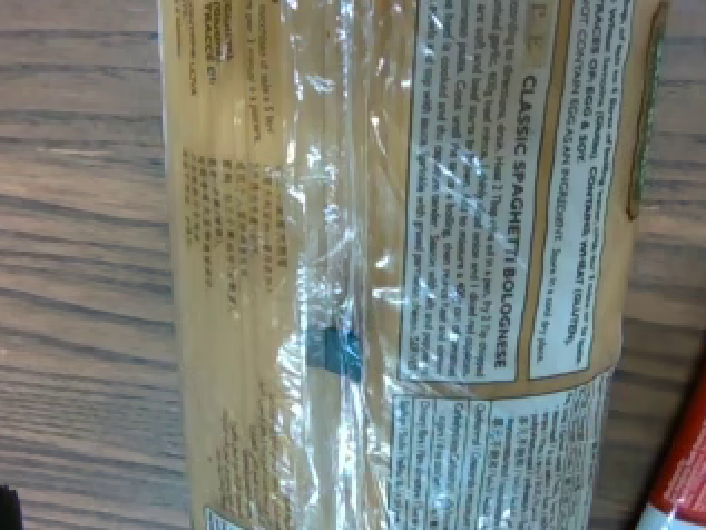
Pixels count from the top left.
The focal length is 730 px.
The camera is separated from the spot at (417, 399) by 11.6 centimeters.
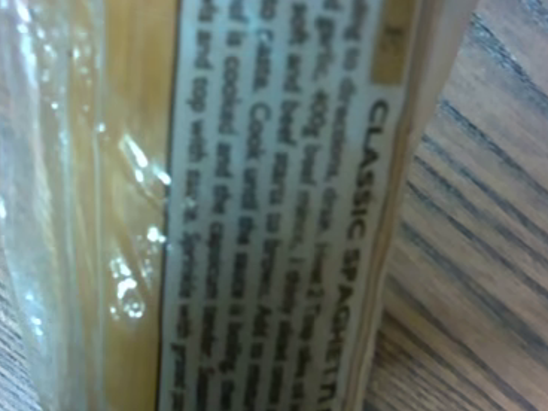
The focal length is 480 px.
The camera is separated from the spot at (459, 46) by 8.6 centimeters.
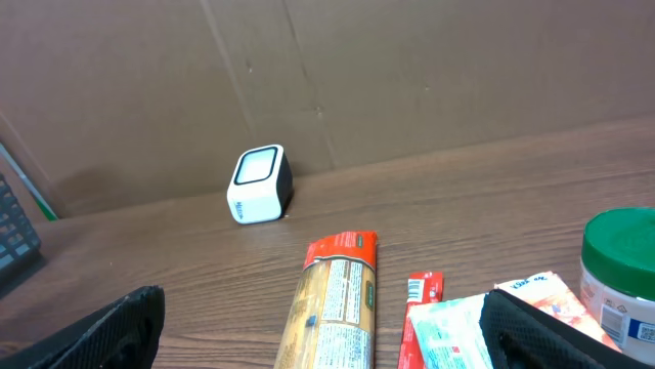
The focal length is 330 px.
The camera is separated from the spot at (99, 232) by 71.3 centimeters.
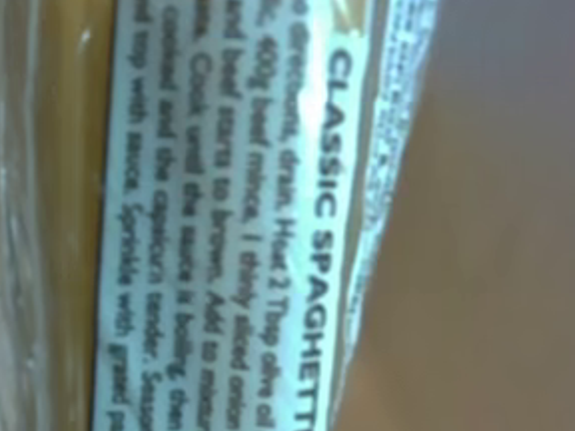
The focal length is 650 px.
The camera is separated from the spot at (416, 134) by 36.7 centimeters.
